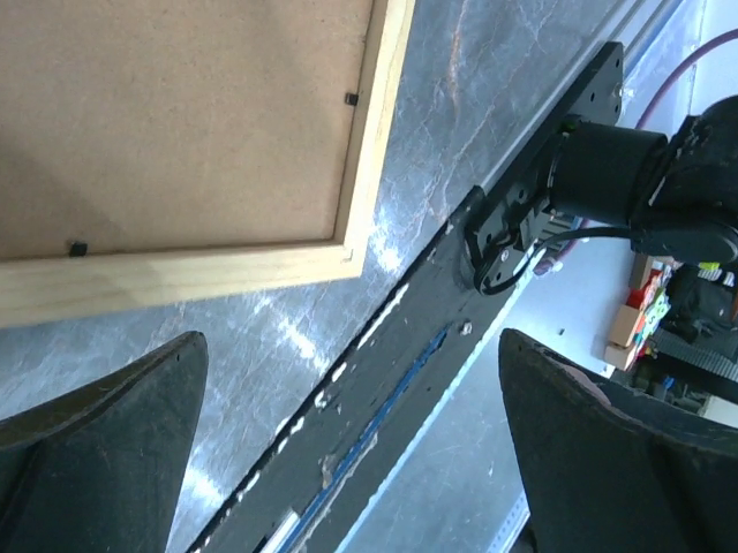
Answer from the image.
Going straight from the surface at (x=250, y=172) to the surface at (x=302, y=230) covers 0.036 m.
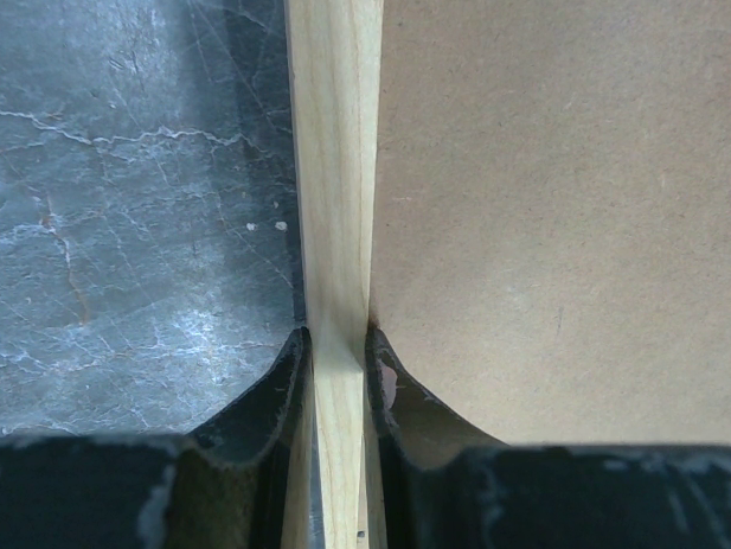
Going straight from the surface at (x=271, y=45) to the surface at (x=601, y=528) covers 0.094 m.
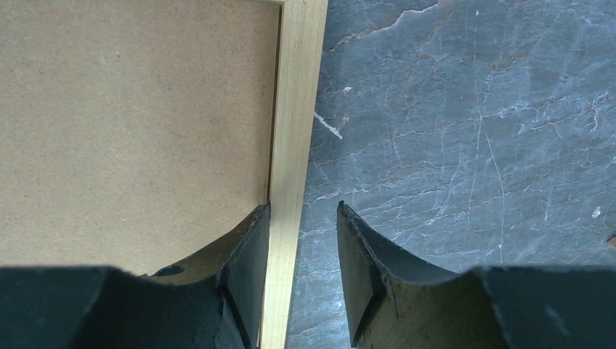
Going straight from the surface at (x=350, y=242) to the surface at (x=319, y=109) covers 0.068 m.
